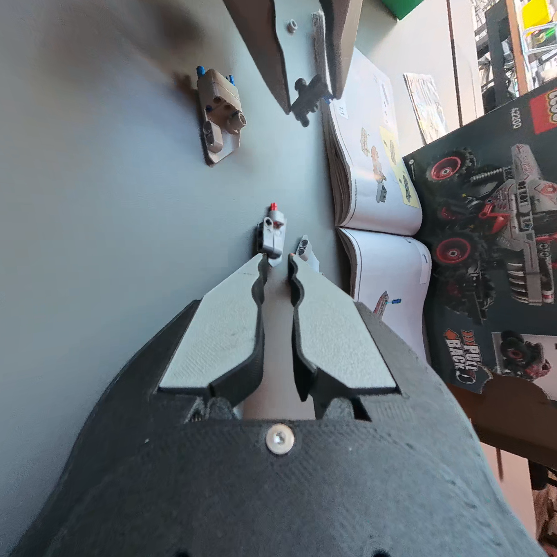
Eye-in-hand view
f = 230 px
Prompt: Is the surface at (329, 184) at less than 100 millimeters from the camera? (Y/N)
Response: N

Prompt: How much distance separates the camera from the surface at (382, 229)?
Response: 230 millimeters

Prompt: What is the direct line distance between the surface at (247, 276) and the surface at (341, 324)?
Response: 49 millimeters

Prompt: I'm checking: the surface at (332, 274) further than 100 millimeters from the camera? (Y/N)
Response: Y

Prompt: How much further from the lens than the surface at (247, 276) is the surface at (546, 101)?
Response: 74 millimeters

